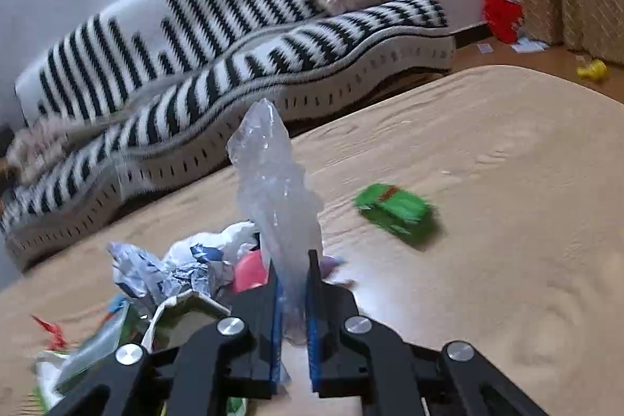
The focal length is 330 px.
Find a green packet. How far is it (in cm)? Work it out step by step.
Pixel: (396, 209)
Endpoints: (386, 231), (409, 190)
Size in the image = √((409 - 386)² + (231 - 190)²) = 47 px
Actual size ≈ 3.9 cm
Depth = focal length · actual size / size in the image = 330 · 3.9 / 47 = 27.4 cm
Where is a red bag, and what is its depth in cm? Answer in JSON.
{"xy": [502, 12], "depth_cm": 148.9}
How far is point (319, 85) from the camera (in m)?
0.806
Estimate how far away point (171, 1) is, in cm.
111.4
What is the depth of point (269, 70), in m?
0.796
